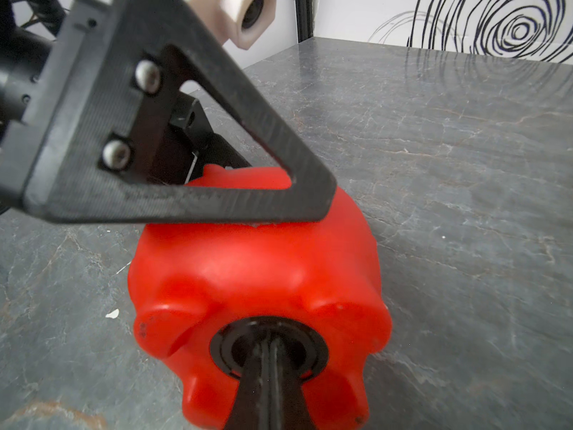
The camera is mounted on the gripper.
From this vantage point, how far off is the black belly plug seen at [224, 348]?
0.084m from the camera.

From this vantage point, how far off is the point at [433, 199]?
0.215m from the camera.

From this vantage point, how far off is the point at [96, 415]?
0.135m from the camera.

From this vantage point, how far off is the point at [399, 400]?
0.129m from the camera.

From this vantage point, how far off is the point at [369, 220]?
0.208m from the camera.

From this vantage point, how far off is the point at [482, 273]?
0.169m from the camera.

